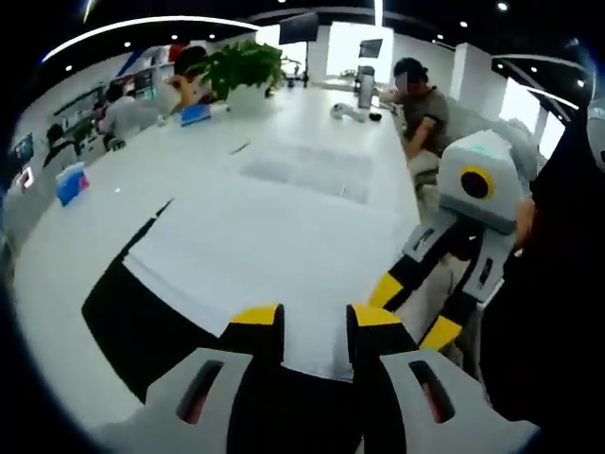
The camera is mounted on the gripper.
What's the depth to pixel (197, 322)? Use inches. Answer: The depth is 5.3 inches.
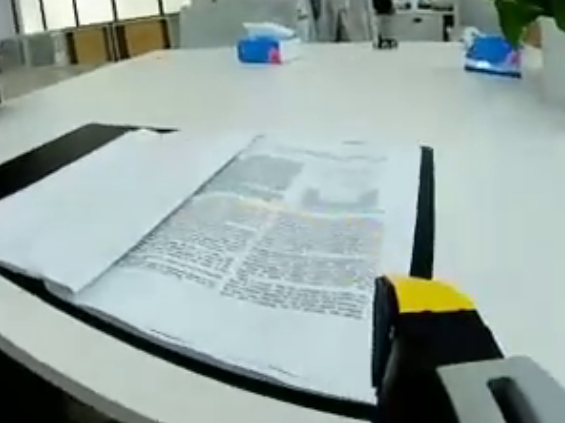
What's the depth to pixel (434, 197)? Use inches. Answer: The depth is 13.0 inches.
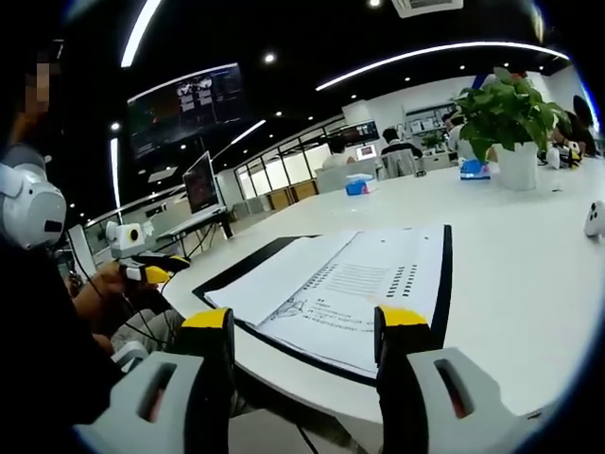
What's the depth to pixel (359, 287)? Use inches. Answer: The depth is 9.3 inches.
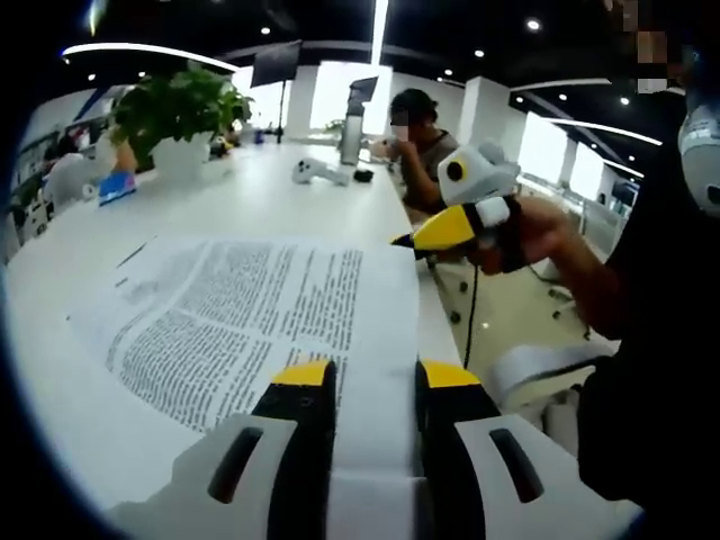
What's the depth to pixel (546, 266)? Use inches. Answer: The depth is 77.3 inches.
